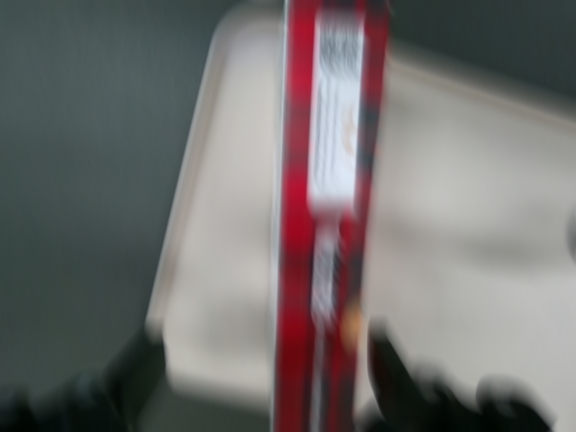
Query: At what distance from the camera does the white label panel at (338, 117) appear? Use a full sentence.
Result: The white label panel at (338, 117) sits 0.147 metres from the camera.
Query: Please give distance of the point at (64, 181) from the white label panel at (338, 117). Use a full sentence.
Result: A string stretched from the point at (64, 181) to the white label panel at (338, 117) would measure 0.204 metres.
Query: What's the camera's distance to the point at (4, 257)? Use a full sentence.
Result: Measured from the camera, the point at (4, 257) is 0.251 metres away.
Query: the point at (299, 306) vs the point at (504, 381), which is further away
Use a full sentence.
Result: Between the point at (299, 306) and the point at (504, 381), the object deeper in the scene is the point at (504, 381).
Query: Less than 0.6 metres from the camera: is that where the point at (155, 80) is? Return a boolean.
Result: True
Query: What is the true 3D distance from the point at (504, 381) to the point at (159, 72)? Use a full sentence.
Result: A string stretched from the point at (504, 381) to the point at (159, 72) would measure 0.352 metres.
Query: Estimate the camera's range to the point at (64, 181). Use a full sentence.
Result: The camera sees the point at (64, 181) at a depth of 0.243 metres.
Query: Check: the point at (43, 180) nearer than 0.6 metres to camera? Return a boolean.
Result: True
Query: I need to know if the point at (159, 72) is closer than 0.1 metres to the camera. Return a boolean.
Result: False
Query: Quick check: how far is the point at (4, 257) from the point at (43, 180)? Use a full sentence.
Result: The direct distance between the point at (4, 257) and the point at (43, 180) works out to 0.065 metres.
